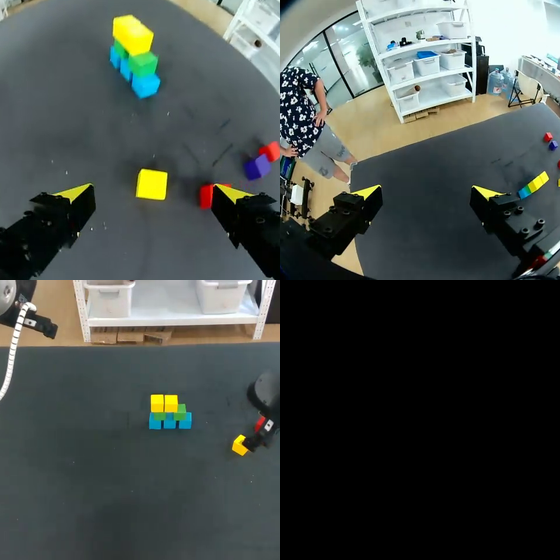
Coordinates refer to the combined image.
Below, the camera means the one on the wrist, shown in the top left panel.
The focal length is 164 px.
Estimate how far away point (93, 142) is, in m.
0.20
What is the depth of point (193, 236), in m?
0.18
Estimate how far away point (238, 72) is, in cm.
33.9
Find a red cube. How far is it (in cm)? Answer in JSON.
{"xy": [207, 195], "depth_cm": 18.1}
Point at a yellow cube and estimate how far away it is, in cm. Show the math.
Position in the image: (152, 184)
Edge pixels: (136, 183), (167, 186)
Size in the image = sqrt((167 - 136)**2 + (186 - 183)**2) = 31 px
True size ~ 3.3 cm
Depth = focal length * true size / size in the image = 164 * 3.3 / 31 = 17.5 cm
